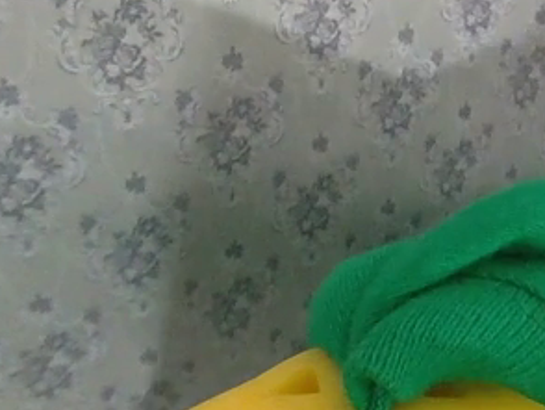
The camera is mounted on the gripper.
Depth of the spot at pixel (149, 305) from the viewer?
Looks like 467 millimeters.
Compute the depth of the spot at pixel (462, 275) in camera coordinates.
About 78 millimeters.
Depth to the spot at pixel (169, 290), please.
468 millimeters from the camera.
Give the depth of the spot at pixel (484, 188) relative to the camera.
I'd say 552 millimeters.
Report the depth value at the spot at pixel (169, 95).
Roughly 397 millimeters from the viewpoint.
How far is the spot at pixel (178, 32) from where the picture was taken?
It's 380 millimeters away.
